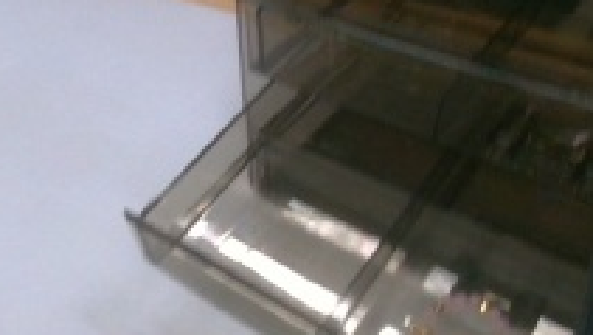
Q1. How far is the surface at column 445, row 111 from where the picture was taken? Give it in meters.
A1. 0.208 meters.

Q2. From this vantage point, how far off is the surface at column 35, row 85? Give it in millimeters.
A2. The camera is 368 millimeters from the surface at column 35, row 85.

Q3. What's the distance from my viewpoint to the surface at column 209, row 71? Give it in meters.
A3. Depth: 0.375 meters.

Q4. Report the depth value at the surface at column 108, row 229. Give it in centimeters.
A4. I'd say 28.4 centimeters.

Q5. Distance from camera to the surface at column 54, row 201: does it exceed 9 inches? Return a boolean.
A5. true

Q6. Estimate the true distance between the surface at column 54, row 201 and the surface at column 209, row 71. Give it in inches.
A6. Best guess: 5.0 inches.

